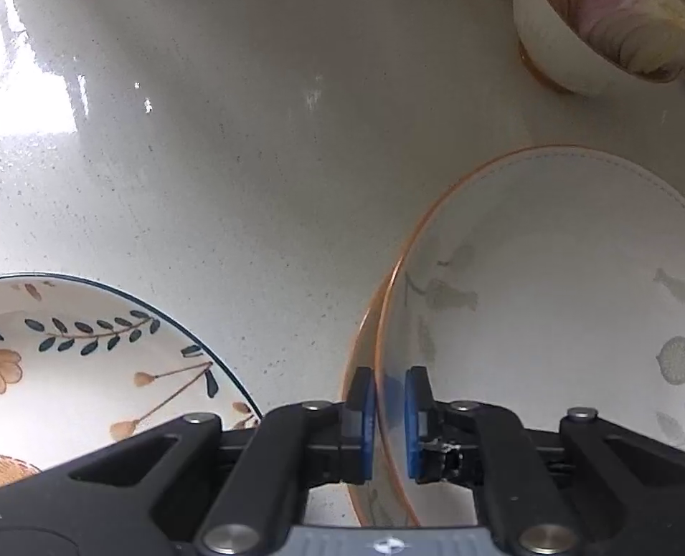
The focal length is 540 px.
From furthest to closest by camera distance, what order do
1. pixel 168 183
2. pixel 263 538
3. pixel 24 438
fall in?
pixel 168 183
pixel 24 438
pixel 263 538

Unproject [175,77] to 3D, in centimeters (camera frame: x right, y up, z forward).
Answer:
(-8.4, 9.7, 24.4)

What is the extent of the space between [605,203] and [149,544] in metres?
0.207

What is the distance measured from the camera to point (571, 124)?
0.307m

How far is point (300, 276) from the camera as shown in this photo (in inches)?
9.21

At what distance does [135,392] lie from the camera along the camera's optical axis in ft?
0.638

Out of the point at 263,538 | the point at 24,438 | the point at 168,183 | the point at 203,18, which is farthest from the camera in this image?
the point at 203,18

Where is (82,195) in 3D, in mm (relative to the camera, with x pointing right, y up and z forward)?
(-115, 35, 217)

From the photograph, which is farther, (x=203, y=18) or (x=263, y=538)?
(x=203, y=18)

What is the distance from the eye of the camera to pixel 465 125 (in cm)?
28.2

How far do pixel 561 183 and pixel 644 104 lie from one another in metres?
0.214

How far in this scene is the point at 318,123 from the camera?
0.844ft

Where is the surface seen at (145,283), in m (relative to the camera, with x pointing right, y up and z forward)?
(-0.082, -0.003, 0.215)

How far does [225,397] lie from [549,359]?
127mm

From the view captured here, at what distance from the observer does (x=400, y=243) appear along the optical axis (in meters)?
0.251

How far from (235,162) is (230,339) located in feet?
0.266

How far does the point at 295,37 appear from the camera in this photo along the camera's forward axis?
26.9 cm

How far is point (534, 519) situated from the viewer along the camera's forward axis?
6.2cm

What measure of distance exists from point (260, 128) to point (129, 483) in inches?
7.81

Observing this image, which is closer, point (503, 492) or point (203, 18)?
point (503, 492)

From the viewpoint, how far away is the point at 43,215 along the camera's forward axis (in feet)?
0.689

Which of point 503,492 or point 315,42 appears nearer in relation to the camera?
point 503,492
